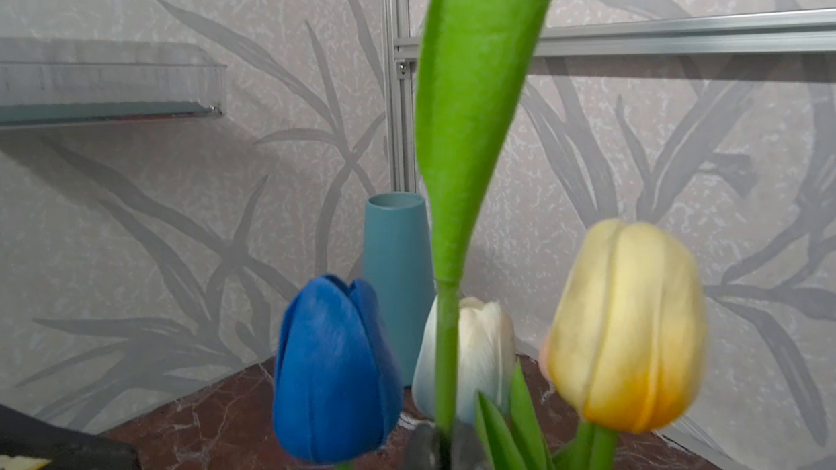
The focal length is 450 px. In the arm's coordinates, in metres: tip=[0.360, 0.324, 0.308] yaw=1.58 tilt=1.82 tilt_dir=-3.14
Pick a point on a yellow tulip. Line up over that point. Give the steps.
Yellow tulip: pixel (627, 329)
Where the gripper would land: (443, 441)
Offset right in the image ≈ 0.040 m
Offset up in the image ≈ 0.006 m
Image right, in the arm's axes = (cos(yaw), sin(yaw)) = (cos(1.58), sin(1.58)) = (-0.009, 1.000)
Image up, in the arm's axes = (-sin(yaw), cos(yaw)) = (-1.000, -0.009)
Move = offset right × image right + offset up × image up = 0.040 × (-0.009, 1.000) + 0.006 × (-1.000, -0.009) = (-0.006, 0.040) m
Goal = tip + move = (0.360, 0.324) + (-0.006, 0.040) = (0.354, 0.364) m
Distance to move = √((-0.006)² + 0.040²) = 0.040 m
Lined up before moving (within 0.02 m)? 0.040 ≥ 0.02, so no
